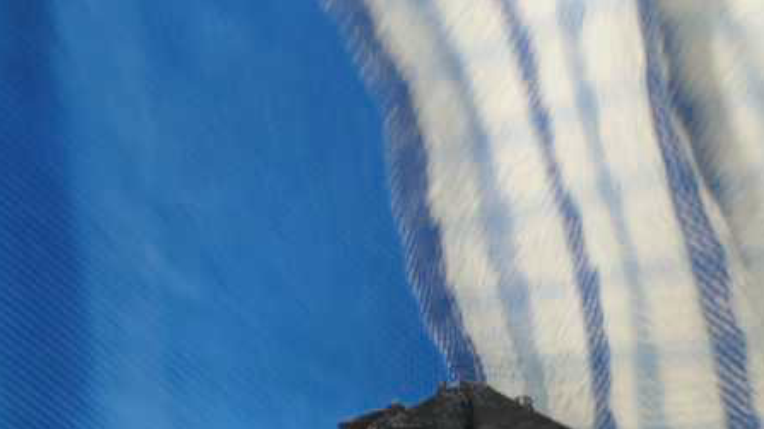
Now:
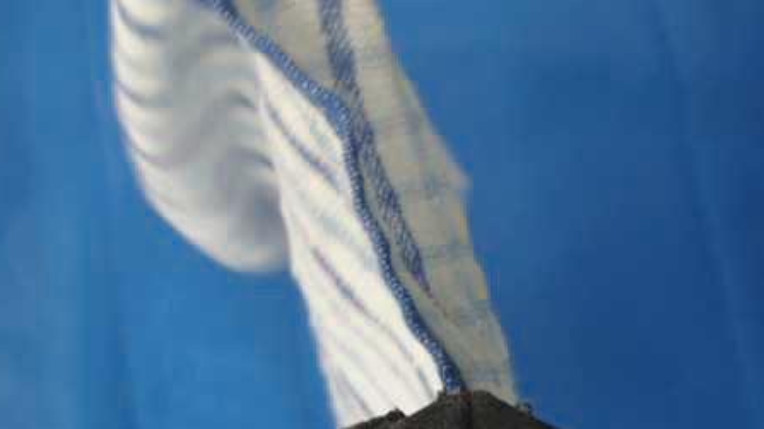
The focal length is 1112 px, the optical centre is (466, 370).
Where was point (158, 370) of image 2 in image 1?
out of view
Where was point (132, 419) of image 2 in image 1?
out of view
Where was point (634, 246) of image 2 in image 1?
out of view
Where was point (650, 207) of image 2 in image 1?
out of view
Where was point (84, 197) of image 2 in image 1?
out of view
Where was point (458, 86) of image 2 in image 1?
out of view
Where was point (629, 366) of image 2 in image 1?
out of view
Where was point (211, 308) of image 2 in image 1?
out of view
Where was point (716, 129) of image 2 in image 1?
out of view
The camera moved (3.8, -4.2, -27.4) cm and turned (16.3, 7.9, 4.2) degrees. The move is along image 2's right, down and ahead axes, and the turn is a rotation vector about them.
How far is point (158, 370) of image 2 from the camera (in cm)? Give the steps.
Match in image 1: out of view, so can't triangulate
Depth by eye ≈ 48.6 cm
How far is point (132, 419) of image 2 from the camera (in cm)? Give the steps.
Match in image 1: out of view, so can't triangulate
Depth by eye ≈ 48.0 cm
